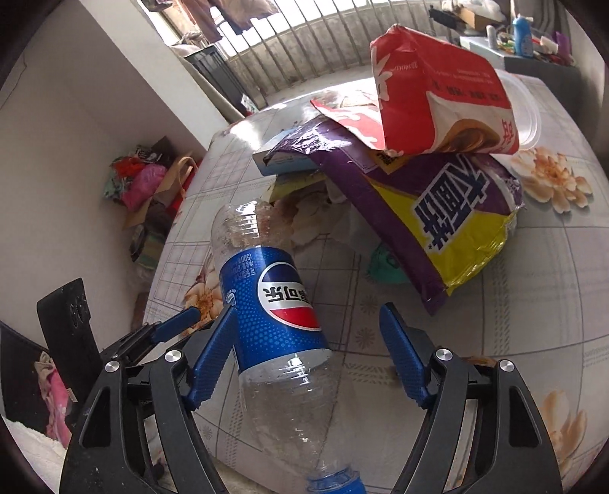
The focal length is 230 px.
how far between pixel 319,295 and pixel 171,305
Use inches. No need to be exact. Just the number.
7

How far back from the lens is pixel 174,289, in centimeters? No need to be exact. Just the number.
25

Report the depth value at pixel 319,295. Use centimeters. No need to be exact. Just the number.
17

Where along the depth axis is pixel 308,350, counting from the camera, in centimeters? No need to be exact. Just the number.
11

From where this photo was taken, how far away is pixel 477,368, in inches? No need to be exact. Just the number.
3

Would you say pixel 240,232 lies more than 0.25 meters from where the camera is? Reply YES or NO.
NO

